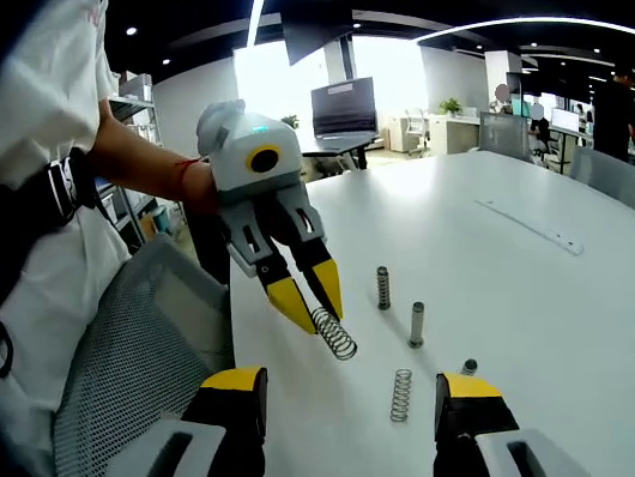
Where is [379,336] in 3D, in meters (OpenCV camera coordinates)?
(0.069, 0.111, 0.268)

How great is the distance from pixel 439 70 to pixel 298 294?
569.5cm

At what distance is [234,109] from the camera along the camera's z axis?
0.602 ft

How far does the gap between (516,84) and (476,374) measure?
4.234 m

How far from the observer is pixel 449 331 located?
24.8 cm

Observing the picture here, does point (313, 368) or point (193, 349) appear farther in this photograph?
point (193, 349)

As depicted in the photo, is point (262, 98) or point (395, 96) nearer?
point (262, 98)

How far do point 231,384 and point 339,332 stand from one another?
0.350ft

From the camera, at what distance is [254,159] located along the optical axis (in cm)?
18.1

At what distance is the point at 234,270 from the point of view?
17.90 inches

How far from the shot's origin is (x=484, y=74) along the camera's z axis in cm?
400.9

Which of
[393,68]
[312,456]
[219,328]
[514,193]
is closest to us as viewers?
[312,456]

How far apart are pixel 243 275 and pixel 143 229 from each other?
6.669 ft

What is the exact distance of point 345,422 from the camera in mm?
187

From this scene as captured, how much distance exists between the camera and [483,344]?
0.715 feet

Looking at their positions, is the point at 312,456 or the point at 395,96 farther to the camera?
the point at 395,96

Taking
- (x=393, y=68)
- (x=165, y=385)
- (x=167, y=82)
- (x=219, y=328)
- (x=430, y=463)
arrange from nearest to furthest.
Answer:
1. (x=430, y=463)
2. (x=165, y=385)
3. (x=219, y=328)
4. (x=167, y=82)
5. (x=393, y=68)

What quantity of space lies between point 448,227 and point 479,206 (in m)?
0.138

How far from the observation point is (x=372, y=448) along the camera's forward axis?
6.22 inches

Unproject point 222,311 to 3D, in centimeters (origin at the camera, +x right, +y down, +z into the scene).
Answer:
(-15.6, 11.4, 37.9)

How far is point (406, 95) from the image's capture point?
4130mm

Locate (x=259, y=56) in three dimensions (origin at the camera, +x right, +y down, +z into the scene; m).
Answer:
(-1.054, -3.034, 3.395)

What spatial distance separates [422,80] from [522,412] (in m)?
5.434
